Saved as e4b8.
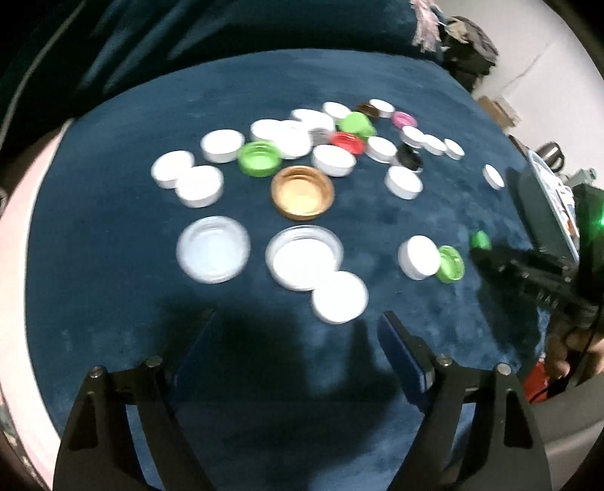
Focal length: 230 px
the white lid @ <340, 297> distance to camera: 12.8cm.
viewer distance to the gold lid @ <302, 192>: 15.7cm.
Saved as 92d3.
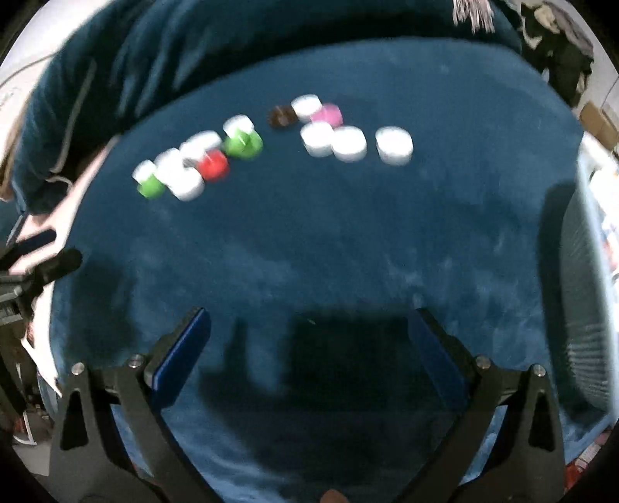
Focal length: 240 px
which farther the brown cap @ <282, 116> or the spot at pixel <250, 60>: The spot at pixel <250, 60>.
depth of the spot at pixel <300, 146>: 20.4cm.
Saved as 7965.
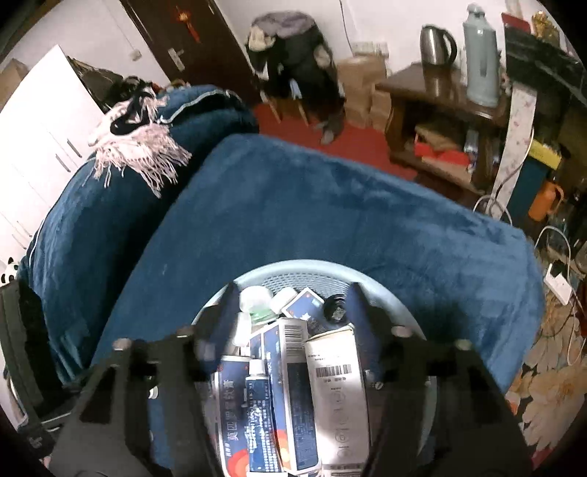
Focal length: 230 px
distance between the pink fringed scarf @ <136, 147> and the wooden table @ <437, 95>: 94.1cm.
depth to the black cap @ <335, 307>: 18.9cm.
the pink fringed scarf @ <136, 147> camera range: 47.0cm.
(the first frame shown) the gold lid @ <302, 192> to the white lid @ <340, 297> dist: 7.6cm.
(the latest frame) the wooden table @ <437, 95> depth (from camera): 53.2cm.
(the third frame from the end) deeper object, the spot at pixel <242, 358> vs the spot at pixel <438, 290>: The spot at pixel <438, 290>.
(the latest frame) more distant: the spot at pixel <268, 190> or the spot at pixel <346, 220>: The spot at pixel <268, 190>.
